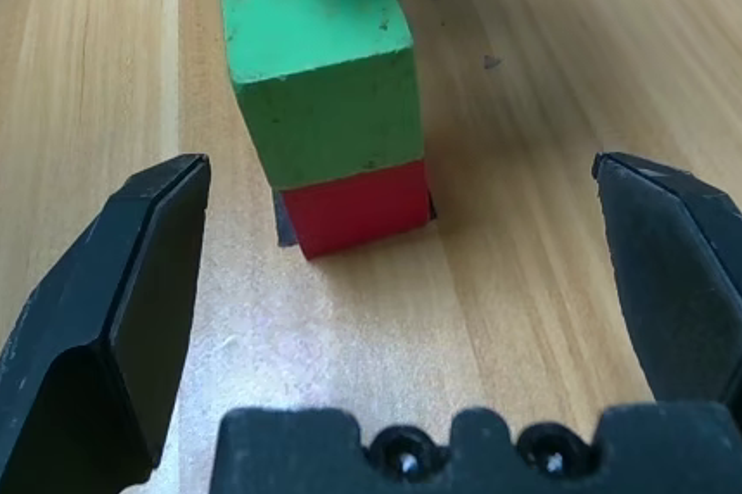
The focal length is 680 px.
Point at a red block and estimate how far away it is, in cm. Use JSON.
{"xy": [338, 213], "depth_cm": 19.1}
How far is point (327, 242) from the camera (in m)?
0.201
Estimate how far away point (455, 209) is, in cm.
21.0
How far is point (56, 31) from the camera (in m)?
0.291
